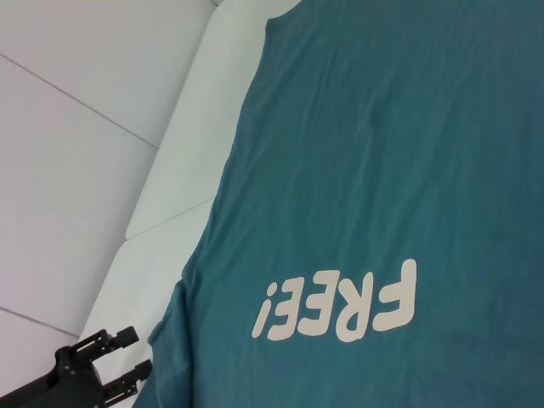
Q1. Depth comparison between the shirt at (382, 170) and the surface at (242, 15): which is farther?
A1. The surface at (242, 15).

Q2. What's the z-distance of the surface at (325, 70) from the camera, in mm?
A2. 572 mm.

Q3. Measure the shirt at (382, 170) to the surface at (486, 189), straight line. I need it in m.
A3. 0.102 m.

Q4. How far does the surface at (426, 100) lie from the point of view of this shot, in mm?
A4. 409 mm.

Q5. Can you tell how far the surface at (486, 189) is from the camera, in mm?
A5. 319 mm.

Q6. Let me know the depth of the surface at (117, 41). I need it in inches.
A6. 38.8 in.

